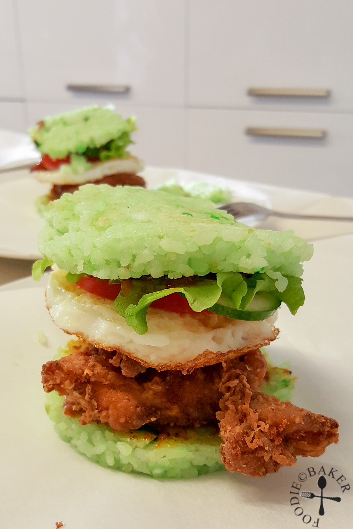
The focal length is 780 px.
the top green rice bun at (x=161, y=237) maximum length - 9 cm
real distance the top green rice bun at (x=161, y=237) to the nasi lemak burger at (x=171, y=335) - 4 cm
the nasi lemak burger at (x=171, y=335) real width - 11 cm
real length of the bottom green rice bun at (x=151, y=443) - 9 cm
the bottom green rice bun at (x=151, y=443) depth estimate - 30 cm
